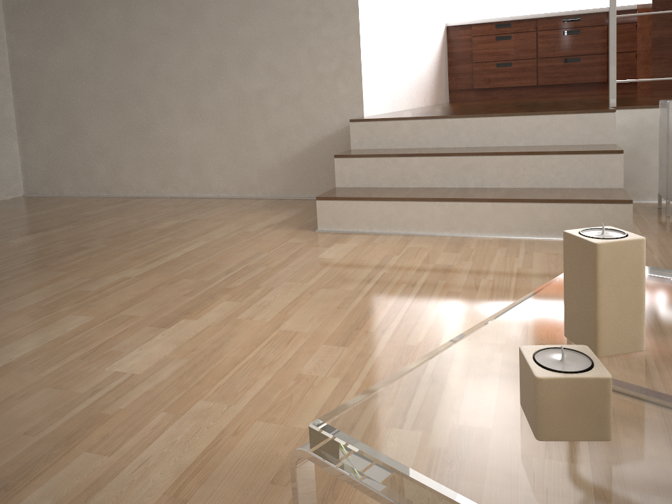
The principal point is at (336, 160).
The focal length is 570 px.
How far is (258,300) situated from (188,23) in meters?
2.23

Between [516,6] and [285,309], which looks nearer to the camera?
[285,309]

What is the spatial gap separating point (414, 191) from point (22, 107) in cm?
292

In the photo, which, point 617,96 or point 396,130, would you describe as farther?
point 617,96

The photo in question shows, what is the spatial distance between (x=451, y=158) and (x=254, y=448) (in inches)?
67.8

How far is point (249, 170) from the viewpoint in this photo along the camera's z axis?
338 centimetres

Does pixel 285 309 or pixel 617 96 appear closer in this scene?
pixel 285 309

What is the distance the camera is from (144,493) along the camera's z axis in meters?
0.85

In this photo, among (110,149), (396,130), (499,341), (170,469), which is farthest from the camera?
(110,149)

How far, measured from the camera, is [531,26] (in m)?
5.52

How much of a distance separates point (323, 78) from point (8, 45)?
90.2 inches

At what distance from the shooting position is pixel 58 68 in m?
3.77

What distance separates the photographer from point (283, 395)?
111 centimetres

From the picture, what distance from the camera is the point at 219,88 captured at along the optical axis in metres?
3.38

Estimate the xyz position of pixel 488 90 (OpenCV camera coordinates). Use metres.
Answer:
(1.53, -0.70, 5.76)

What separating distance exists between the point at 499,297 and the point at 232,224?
147 centimetres

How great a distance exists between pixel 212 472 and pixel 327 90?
7.98 feet

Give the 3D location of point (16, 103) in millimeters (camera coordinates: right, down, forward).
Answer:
(-2187, -387, 3928)

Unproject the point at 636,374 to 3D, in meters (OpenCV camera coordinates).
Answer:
(0.33, 0.23, 0.62)

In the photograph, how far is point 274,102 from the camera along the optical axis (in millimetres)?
3272

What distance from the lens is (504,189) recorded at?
2.37 meters

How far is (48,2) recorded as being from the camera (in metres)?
3.73

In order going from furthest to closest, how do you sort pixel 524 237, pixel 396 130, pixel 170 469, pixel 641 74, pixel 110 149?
pixel 641 74
pixel 110 149
pixel 396 130
pixel 524 237
pixel 170 469
